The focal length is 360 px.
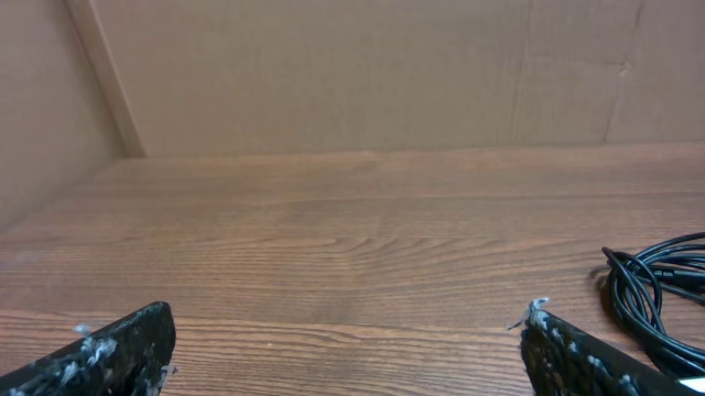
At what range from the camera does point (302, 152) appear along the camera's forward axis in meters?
0.649

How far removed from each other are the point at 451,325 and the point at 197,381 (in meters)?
0.205

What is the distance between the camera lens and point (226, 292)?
13.91 inches

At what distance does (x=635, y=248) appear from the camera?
1.161 ft

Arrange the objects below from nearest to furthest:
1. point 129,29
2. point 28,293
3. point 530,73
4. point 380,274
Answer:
point 380,274 → point 28,293 → point 530,73 → point 129,29

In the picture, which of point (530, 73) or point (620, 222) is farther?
point (530, 73)

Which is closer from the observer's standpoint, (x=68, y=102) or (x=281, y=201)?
(x=281, y=201)

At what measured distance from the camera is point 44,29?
569 millimetres

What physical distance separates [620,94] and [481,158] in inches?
8.89

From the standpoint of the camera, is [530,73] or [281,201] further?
[530,73]

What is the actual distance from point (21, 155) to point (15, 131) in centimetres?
3.6

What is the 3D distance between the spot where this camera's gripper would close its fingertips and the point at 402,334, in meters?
0.215

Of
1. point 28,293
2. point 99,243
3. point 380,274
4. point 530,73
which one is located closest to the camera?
point 380,274

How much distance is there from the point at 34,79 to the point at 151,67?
6.54 inches

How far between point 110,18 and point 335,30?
1.219 ft

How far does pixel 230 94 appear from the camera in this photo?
61.3 cm

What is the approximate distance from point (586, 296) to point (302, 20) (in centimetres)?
50.9

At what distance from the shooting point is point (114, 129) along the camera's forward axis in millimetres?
680

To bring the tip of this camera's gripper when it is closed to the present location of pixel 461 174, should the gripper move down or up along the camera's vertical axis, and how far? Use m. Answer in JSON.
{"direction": "up", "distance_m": 0.069}

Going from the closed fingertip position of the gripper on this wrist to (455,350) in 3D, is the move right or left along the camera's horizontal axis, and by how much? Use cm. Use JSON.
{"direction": "right", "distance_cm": 8.0}

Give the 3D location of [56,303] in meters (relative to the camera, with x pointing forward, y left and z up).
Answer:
(0.362, 0.303, -0.107)

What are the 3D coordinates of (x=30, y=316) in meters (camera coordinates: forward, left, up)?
(0.348, 0.317, -0.116)

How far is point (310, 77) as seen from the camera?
0.581 meters

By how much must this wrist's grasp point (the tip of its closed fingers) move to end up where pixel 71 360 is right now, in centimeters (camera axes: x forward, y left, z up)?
(-3.3, 4.9, 0.5)

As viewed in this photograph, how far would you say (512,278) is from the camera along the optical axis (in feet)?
1.095

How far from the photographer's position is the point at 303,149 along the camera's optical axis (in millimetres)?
646

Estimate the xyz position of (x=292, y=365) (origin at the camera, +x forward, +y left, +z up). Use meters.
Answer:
(0.277, 0.047, -0.130)
